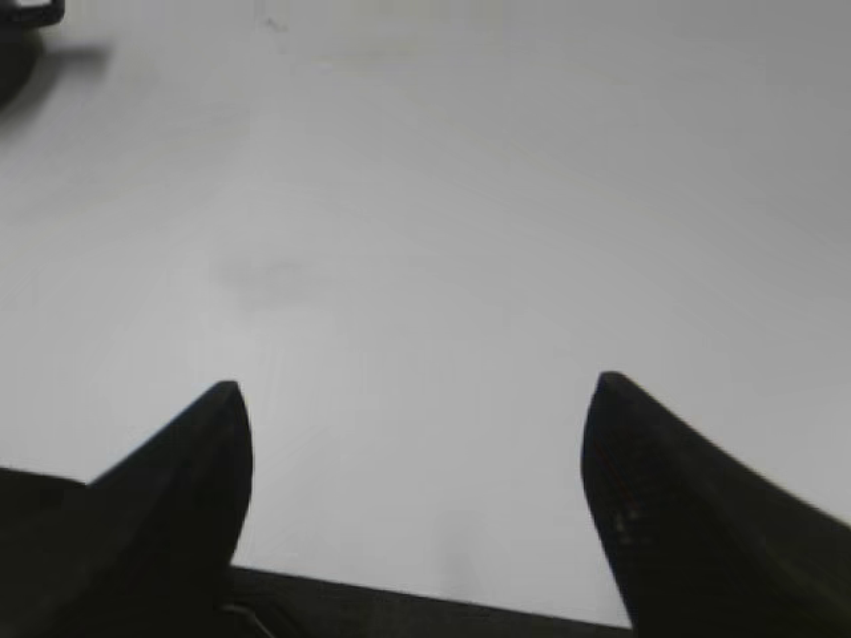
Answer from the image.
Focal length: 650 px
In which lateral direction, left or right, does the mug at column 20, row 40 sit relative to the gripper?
Left, I think.

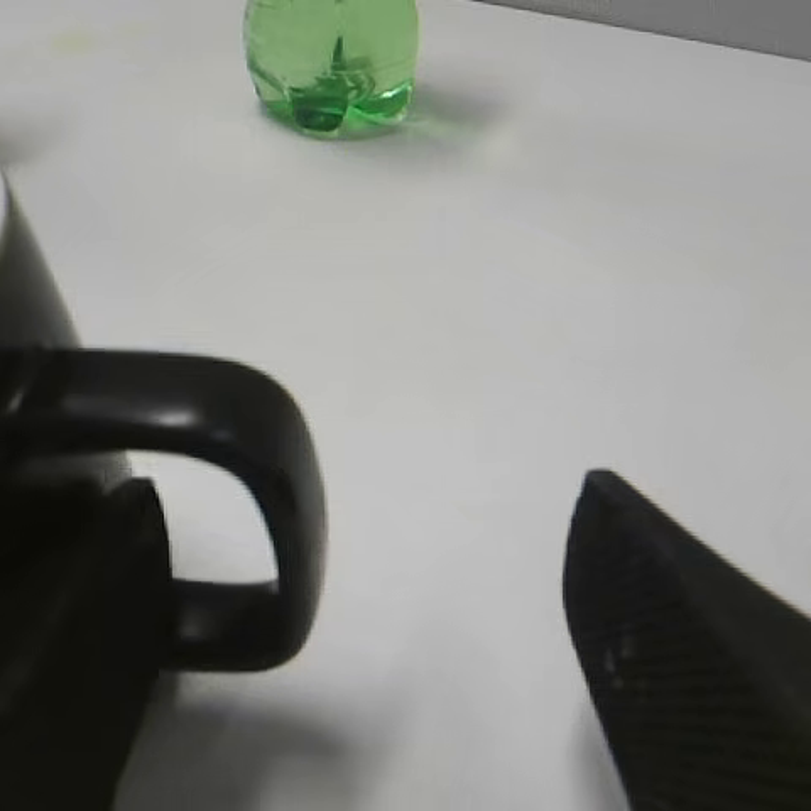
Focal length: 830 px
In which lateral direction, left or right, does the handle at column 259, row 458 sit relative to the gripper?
Left, I think.

